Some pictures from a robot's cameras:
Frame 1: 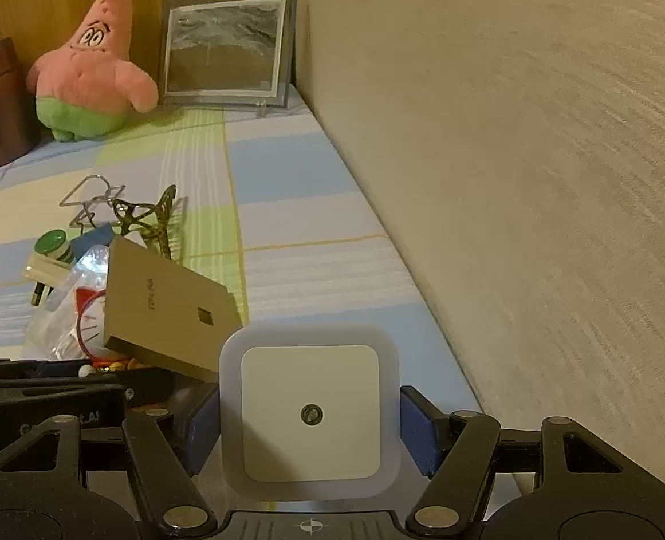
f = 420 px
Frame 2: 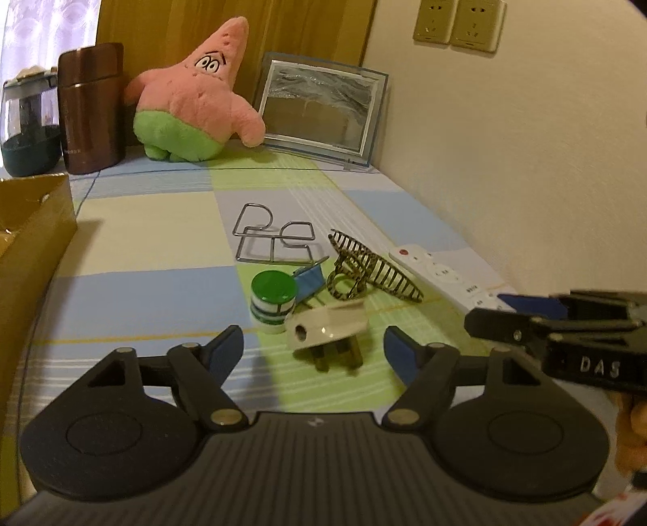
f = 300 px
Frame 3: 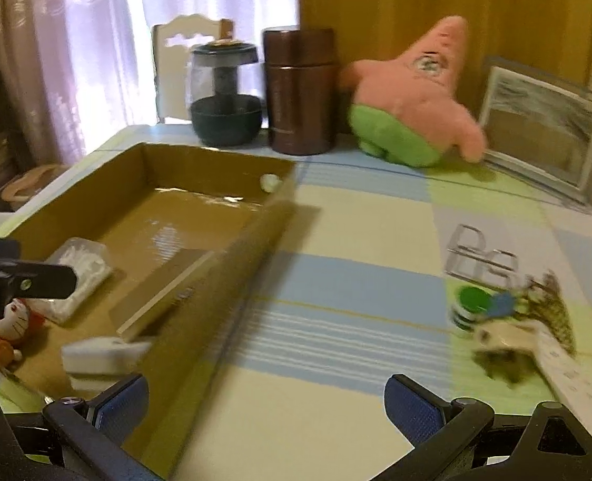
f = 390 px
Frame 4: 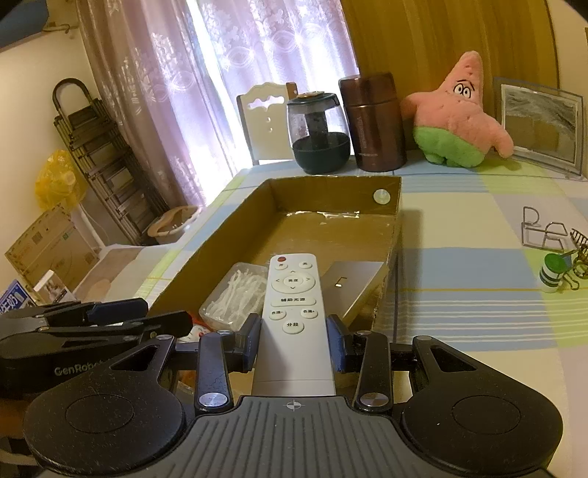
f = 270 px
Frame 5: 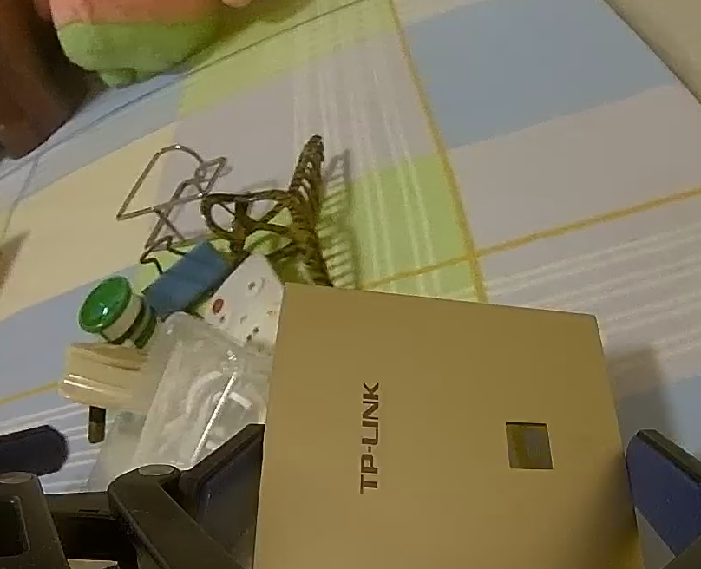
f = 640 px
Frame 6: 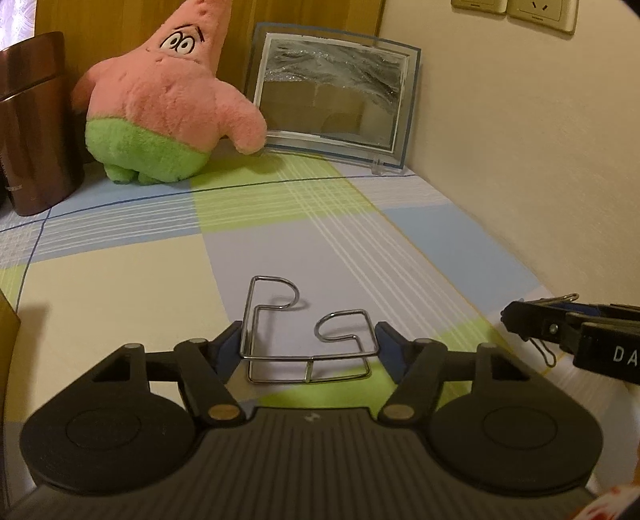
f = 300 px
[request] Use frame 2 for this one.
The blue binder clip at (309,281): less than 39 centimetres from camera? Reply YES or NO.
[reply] YES
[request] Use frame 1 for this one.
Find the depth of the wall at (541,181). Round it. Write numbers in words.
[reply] sixteen centimetres
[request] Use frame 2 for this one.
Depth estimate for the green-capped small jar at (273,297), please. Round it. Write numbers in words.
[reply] nineteen centimetres
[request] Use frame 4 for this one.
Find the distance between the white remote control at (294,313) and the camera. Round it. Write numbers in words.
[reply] fourteen centimetres
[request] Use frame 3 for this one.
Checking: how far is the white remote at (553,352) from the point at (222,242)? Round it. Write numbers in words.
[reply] thirty-three centimetres
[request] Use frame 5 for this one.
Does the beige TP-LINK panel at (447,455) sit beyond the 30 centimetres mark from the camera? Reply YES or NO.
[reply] NO
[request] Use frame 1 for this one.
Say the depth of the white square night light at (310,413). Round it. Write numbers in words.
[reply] thirteen centimetres
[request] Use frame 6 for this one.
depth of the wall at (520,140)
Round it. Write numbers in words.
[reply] twenty-four centimetres
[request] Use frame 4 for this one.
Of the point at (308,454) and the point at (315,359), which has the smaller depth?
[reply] the point at (308,454)
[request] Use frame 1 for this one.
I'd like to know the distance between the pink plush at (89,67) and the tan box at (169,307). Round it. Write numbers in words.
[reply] forty-five centimetres
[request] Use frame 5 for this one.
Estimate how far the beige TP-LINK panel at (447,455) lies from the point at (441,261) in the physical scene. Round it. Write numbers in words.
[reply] thirteen centimetres
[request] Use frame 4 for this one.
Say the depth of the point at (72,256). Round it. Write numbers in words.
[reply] one hundred four centimetres
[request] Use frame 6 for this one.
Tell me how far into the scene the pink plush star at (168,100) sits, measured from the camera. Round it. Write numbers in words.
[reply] twenty-two centimetres
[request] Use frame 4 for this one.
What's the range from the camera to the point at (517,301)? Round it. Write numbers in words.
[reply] twenty-one centimetres
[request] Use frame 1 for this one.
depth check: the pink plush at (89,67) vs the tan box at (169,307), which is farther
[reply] the pink plush
